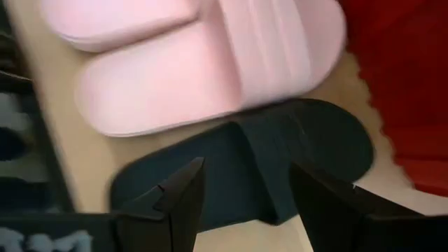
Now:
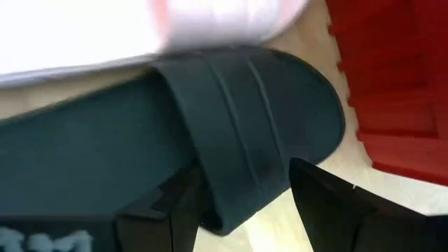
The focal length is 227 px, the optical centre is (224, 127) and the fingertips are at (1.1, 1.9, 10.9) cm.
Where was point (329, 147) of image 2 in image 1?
[363, 169]
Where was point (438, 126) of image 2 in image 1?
out of view
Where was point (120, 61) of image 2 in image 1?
[212, 116]
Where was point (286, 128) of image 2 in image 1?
[322, 154]
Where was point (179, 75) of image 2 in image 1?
[250, 123]
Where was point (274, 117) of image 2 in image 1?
[312, 148]
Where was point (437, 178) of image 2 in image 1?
out of view
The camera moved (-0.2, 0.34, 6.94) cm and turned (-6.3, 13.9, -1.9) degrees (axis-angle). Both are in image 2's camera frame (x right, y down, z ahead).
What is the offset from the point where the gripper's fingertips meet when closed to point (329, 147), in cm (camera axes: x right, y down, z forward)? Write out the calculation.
Match in image 1: (363, 169)
Lens distortion: small
With the camera's turn undone = (363, 169) rotated by (6.3, -13.9, 1.9) degrees = (294, 144)
Parallax in x = 294 − 329 = -35 px
Pixels from centre = 294 − 224 = 70 px
Depth = (focal length × move right − pixels from centre × move ahead) / parallax = (227 × (-0.2) − 70 × 6.94) / (-35) = (-45.4 − 485.8) / (-35) = -531.2 / (-35) = 15.2 cm
Right of the camera = (x − centre x) × depth / focal length = (329 − 224) × 15.2 / 227 = 7.0 cm
Down from the camera = (y − centre y) × depth / focal length = (147 − 127) × 15.2 / 227 = 1.3 cm
From the fingertips = (right, down, depth) − fingertips = (7.0, 1.3, 15.2) − (1.1, 1.9, 10.9) = (5.9, -0.6, 4.3) cm
Between the fingers? no
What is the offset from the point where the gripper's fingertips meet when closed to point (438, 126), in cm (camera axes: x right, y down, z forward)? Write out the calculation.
Match in image 1: out of view, so can't triangulate
Estimated depth ≈ 13.1 cm
Right of the camera ≈ 12.5 cm
Down from the camera ≈ -0.1 cm
From the fingertips = (right, down, depth) − fingertips = (12.5, -0.1, 13.1) − (1.1, 1.9, 10.9) = (11.4, -2.0, 2.2) cm
Between the fingers? no
